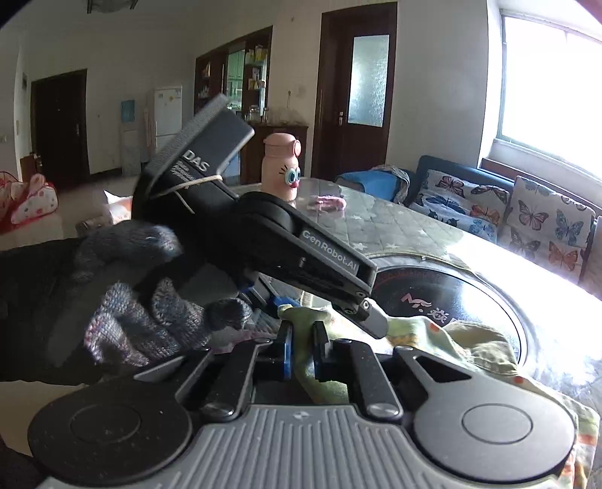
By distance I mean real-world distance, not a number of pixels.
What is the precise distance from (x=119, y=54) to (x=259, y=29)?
2.60 meters

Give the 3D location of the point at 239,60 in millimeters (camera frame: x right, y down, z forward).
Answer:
(-955, -3113, 3463)

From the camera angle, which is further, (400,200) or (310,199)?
(400,200)

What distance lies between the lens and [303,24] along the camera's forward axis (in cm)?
221.5

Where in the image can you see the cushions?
[546,222]

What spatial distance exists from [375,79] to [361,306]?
287.7 cm

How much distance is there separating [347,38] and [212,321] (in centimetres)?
315.1

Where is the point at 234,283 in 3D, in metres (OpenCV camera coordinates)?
(-0.041, 0.014, 0.169)

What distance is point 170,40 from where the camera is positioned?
336.6cm

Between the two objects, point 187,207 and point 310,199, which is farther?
point 310,199

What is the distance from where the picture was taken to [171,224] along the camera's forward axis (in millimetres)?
149

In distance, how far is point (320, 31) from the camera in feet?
7.01

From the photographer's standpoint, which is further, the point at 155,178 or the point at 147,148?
the point at 147,148

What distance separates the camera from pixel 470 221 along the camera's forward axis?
1438mm

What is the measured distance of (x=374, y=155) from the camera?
8.049ft

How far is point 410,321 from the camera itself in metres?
0.25

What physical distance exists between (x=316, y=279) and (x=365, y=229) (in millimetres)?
388

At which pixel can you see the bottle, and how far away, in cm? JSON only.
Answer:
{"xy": [280, 169], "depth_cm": 59.3}

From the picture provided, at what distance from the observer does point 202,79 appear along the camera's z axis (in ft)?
12.77
